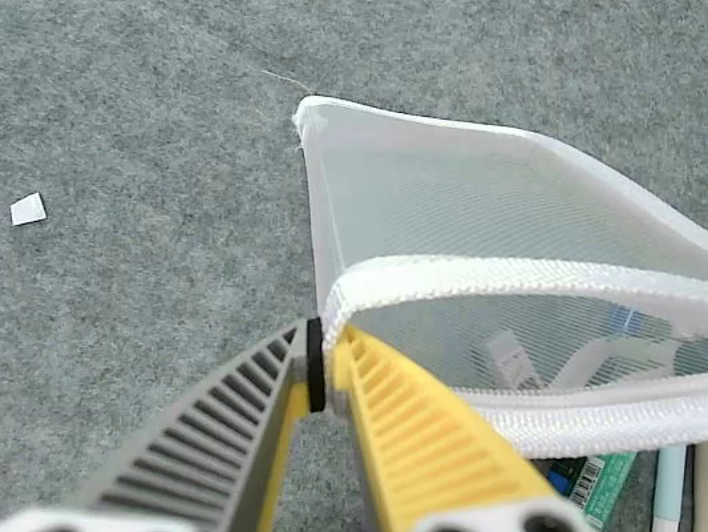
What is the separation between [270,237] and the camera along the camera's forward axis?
28.9 cm

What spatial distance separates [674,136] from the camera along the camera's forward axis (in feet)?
1.079

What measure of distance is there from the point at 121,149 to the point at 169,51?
55 mm

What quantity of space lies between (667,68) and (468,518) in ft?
1.095

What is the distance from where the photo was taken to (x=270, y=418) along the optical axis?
102 millimetres

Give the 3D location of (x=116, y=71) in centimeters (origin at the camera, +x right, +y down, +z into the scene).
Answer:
(-11.5, -9.4, 28.8)

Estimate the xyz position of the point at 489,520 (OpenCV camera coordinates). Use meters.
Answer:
(0.017, 0.031, 0.076)

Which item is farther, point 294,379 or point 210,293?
point 210,293

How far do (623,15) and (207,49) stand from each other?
22.9 cm

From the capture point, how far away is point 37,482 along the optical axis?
0.261 m

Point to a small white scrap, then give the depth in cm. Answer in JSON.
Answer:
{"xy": [28, 208], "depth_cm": 27.3}

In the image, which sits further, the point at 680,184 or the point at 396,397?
the point at 680,184

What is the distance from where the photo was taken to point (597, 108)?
324 millimetres

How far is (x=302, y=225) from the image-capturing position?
292mm

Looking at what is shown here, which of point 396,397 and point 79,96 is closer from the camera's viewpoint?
point 396,397

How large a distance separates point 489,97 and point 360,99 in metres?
0.069

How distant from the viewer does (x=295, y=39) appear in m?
0.304

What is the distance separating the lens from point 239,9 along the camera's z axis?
30.1cm
